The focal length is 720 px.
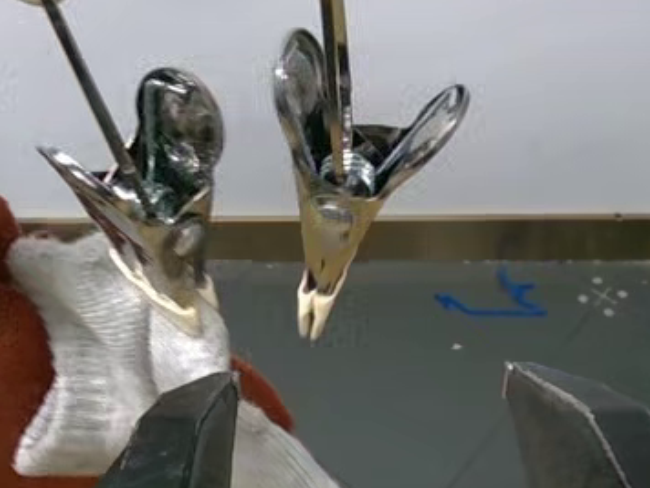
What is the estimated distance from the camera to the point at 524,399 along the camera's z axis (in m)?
0.092

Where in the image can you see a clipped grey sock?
(258,483)

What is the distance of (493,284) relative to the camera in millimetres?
1033

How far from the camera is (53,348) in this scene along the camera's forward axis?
18.4 cm

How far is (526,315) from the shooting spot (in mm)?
994

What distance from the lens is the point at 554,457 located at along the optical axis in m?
0.084

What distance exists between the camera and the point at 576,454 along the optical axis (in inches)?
3.05
